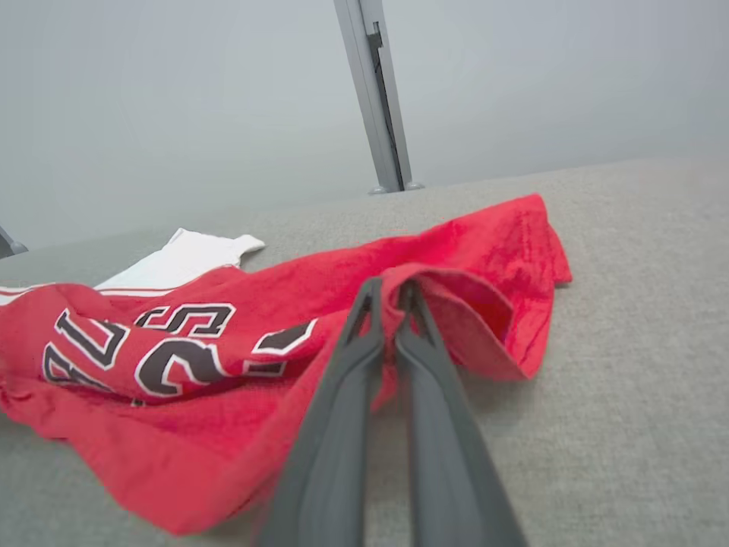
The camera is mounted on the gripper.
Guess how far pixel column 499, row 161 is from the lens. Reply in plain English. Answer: The estimated depth of pixel column 499, row 161 from the camera is 0.608m.
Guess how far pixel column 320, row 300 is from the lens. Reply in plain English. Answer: The estimated depth of pixel column 320, row 300 from the camera is 0.233m.
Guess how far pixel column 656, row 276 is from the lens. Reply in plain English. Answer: The estimated depth of pixel column 656, row 276 from the camera is 0.203m.
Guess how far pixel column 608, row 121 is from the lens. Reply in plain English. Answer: The estimated depth of pixel column 608, row 121 from the camera is 0.534m.
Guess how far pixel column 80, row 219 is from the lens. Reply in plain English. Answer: The estimated depth of pixel column 80, row 219 from the camera is 0.883m.
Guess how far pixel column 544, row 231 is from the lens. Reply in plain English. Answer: The estimated depth of pixel column 544, row 231 from the camera is 0.209m.
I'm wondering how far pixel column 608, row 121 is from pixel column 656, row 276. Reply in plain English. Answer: From pixel column 656, row 276 to pixel column 608, row 121 it is 0.455m.
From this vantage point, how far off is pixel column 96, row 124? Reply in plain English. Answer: The z-distance from the camera to pixel column 96, row 124 is 0.718m.
